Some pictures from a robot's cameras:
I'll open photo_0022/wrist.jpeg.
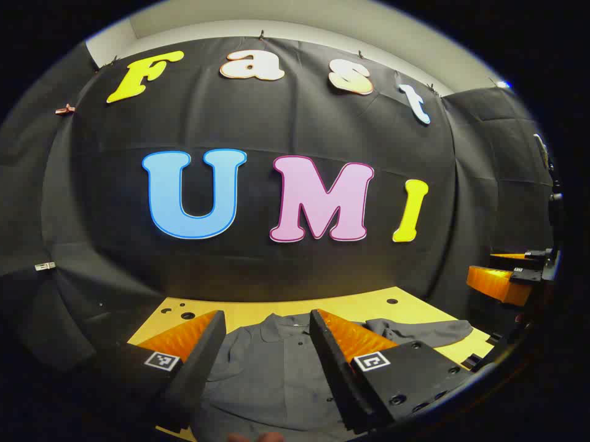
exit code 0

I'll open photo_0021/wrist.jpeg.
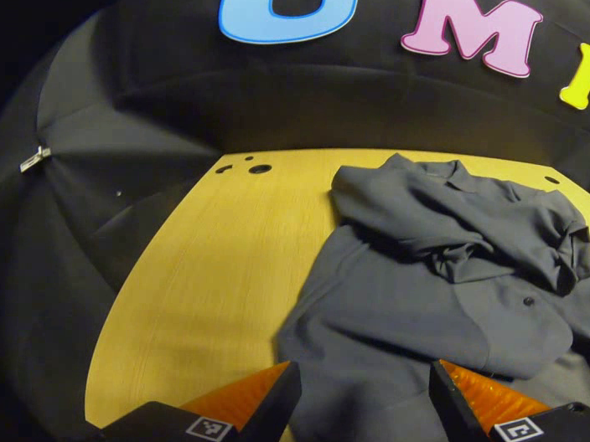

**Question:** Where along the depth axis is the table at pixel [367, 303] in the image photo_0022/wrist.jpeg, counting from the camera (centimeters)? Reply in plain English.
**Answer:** The depth is 72.2 centimetres.

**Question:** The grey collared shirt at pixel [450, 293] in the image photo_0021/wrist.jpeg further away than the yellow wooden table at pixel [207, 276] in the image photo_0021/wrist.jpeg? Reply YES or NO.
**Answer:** NO

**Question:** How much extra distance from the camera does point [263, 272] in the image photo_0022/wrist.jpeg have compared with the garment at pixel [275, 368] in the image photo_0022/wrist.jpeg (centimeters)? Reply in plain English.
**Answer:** Roughly 29.8 centimetres farther from the camera.

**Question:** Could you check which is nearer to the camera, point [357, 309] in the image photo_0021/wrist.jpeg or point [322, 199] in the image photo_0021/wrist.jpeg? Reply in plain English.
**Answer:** I'd say point [357, 309] in the image photo_0021/wrist.jpeg.

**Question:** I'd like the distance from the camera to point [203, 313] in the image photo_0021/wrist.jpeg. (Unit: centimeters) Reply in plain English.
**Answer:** Close to 27.6 centimetres.

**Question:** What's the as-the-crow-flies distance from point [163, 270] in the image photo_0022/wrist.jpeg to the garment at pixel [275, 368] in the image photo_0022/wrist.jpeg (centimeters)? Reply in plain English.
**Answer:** Estimated: 53.3 centimetres.

